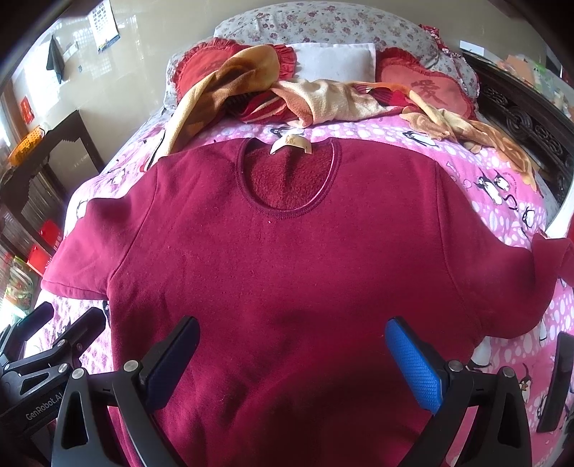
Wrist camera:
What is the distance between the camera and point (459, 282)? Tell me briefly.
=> About 15.0 centimetres from the camera.
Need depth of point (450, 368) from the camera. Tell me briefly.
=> Estimated at 6.0 centimetres.
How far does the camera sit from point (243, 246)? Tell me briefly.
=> Close to 19.5 centimetres.
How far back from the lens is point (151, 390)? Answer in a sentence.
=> That's 5.7 centimetres.
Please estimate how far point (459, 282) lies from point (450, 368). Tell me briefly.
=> Best guess: 12.6 centimetres.
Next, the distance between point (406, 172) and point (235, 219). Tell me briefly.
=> Straight line: 17.3 centimetres.
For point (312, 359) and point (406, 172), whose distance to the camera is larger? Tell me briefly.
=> Probably point (406, 172).
